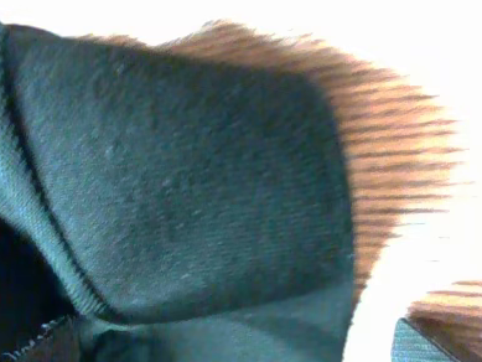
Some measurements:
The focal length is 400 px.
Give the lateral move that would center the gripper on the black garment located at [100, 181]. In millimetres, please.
left 28 millimetres
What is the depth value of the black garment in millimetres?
77 millimetres
